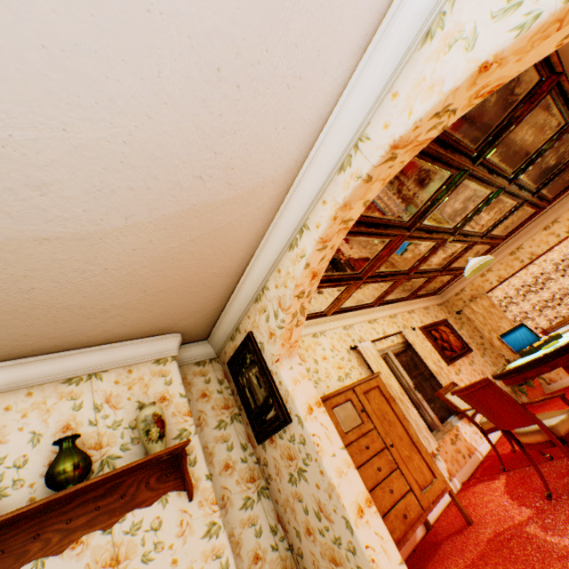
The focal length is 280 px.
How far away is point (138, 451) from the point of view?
2520 mm

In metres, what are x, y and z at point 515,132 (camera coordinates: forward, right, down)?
(3.15, 2.55, -1.68)

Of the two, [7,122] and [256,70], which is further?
[256,70]

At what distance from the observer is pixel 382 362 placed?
5129 mm

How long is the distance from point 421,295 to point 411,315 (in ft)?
2.27

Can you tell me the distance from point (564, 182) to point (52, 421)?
8301 mm

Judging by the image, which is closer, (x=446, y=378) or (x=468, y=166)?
(x=468, y=166)

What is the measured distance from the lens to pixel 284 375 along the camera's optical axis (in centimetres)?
276

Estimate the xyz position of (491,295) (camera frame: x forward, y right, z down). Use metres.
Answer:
(7.29, 5.30, 0.28)

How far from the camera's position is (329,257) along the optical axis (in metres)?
2.52

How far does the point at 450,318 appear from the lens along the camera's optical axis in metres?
7.80

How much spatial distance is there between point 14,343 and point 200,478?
6.38 ft

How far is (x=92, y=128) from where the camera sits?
1.41 m

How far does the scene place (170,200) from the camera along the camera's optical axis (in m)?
1.91

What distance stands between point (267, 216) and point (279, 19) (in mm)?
1286

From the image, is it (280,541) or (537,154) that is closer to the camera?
(280,541)

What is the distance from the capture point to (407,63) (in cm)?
163

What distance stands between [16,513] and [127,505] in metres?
0.72

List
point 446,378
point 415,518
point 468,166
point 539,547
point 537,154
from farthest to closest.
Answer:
1. point 446,378
2. point 537,154
3. point 468,166
4. point 415,518
5. point 539,547

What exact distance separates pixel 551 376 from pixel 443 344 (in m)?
2.46

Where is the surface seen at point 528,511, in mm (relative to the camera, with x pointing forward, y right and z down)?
(2912, 2498, 2325)

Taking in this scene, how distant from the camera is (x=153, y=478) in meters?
2.44

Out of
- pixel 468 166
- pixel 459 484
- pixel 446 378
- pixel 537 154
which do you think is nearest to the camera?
pixel 468 166
